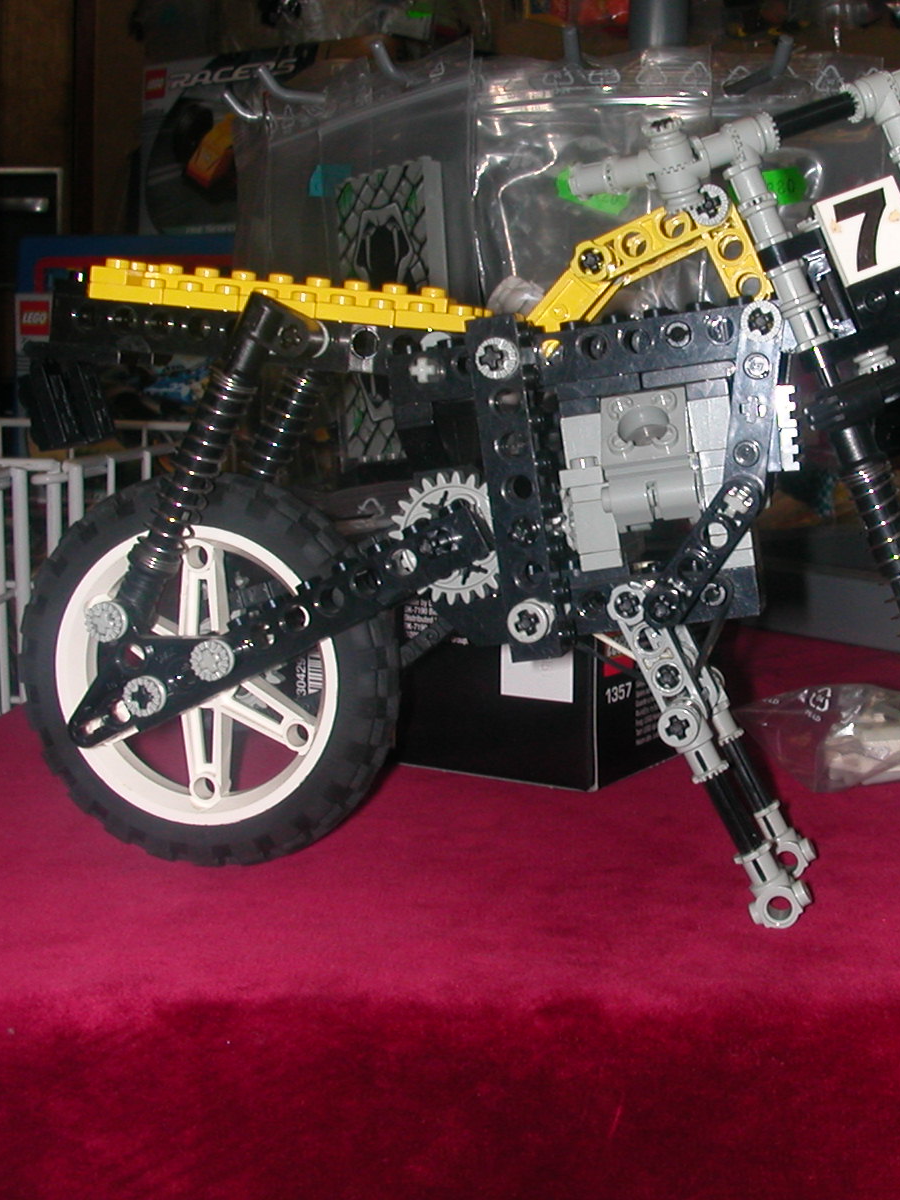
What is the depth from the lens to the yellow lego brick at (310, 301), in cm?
35.0
